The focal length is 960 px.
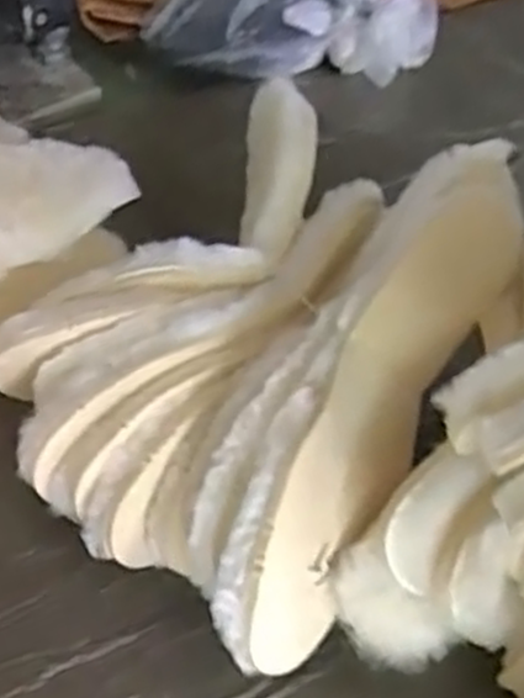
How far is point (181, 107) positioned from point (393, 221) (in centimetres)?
31.9

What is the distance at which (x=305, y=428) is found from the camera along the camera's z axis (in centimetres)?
49.4

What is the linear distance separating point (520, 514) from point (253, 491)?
0.128 meters

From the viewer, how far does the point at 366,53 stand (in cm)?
85.6

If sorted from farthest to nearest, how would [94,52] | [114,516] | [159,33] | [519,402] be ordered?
[94,52] > [159,33] > [114,516] > [519,402]

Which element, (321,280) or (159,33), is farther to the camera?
(159,33)

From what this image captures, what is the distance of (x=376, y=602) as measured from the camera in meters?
0.493

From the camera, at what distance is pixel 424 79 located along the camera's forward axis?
0.855 m

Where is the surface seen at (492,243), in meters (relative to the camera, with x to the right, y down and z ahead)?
(0.123, -0.056, 0.550)

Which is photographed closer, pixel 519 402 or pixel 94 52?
pixel 519 402

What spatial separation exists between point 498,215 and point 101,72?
1.666ft

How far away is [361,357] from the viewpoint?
21.13 inches

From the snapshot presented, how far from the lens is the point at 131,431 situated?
51.5 centimetres

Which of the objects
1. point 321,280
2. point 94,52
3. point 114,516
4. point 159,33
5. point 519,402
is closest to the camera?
point 519,402

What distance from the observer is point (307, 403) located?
501 mm

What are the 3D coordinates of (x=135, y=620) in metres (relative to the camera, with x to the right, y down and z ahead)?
(-0.071, 0.154, 0.530)

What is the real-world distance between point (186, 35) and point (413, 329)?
398mm

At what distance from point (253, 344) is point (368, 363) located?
6.6 centimetres

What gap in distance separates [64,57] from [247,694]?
558mm

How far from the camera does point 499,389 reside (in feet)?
1.373

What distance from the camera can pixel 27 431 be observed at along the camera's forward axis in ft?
1.711

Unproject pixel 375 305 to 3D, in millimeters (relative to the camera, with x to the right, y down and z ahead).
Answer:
(60, -23, 537)
